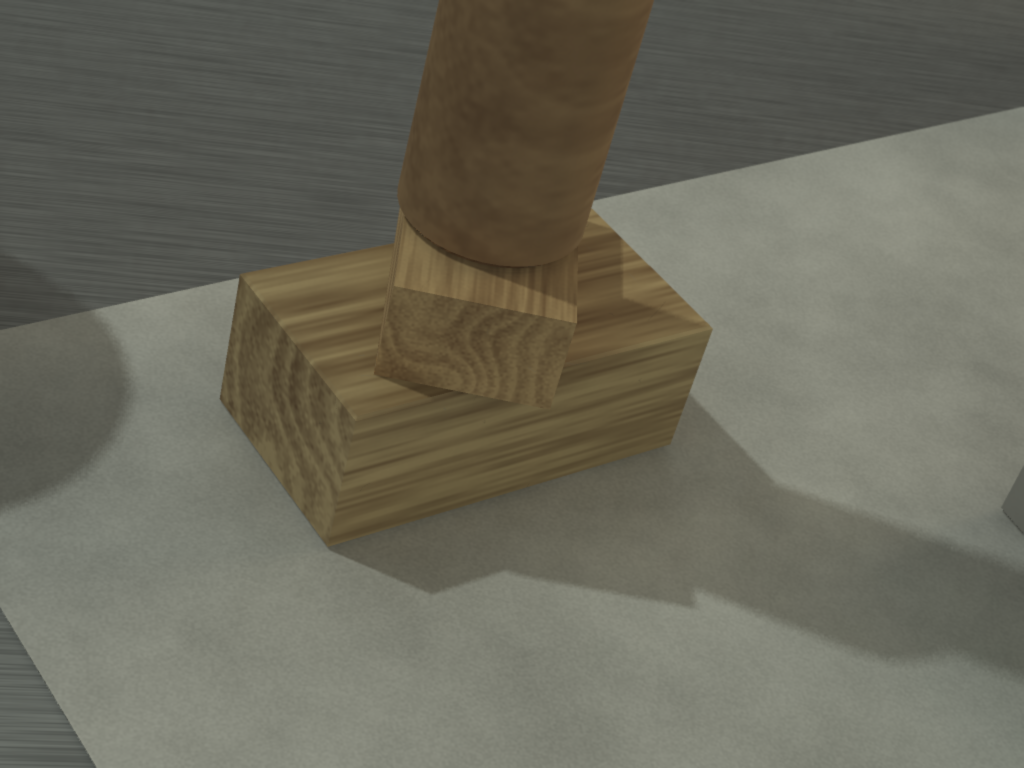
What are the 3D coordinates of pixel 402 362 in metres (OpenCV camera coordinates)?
(-0.020, -0.004, 0.335)

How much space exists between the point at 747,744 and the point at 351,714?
72 millimetres

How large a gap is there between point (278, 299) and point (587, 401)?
2.52 inches

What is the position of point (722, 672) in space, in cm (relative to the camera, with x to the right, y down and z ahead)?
(3.9, 5.4, 34.5)

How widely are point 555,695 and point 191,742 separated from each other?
0.066m

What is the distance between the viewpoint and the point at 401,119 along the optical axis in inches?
18.53

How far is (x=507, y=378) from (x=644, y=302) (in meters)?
0.049

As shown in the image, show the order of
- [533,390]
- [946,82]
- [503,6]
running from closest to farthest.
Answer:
1. [503,6]
2. [533,390]
3. [946,82]

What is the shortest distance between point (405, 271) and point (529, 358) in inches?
1.08

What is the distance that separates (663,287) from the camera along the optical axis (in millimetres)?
379

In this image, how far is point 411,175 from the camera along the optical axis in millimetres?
334

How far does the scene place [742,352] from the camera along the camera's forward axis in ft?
1.394

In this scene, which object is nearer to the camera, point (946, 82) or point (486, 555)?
point (486, 555)

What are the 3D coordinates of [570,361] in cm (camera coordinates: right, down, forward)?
(1.1, -0.4, 35.3)

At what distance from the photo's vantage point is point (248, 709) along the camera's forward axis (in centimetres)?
31.3

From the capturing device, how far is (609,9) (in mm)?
304

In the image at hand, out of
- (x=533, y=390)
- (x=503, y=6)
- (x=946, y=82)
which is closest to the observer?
(x=503, y=6)

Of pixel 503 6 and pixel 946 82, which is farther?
pixel 946 82

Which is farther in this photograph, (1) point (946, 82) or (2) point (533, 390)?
(1) point (946, 82)

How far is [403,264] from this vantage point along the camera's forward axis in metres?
0.330

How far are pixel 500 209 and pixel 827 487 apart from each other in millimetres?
111

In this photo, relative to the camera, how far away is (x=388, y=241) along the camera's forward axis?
1.405 feet

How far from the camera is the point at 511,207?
326mm
